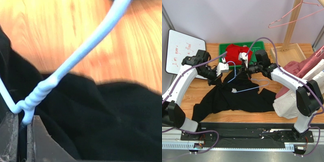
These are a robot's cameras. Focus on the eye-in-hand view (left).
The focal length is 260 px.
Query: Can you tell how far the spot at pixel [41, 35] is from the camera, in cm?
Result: About 39.7 centimeters from the camera.
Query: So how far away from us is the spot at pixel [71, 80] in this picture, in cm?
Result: About 32.1 centimeters.
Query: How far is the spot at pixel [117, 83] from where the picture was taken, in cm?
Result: The spot at pixel [117, 83] sits about 34.1 centimeters away.
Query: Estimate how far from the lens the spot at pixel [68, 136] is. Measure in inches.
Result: Roughly 11.4 inches.
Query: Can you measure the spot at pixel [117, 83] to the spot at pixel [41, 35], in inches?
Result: Approximately 5.4 inches.
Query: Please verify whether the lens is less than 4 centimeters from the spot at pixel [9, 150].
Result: No
